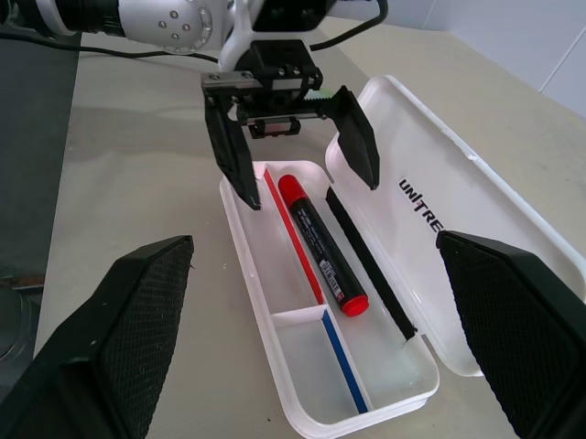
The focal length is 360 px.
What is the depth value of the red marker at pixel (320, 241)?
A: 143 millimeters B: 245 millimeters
B: 245 millimeters
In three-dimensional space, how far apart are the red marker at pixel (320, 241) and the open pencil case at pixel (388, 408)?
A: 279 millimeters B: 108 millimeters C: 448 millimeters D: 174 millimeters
B: 108 millimeters
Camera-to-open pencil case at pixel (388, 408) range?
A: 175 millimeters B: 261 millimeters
A: 175 millimeters
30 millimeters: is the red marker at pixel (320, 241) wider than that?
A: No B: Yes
A: No
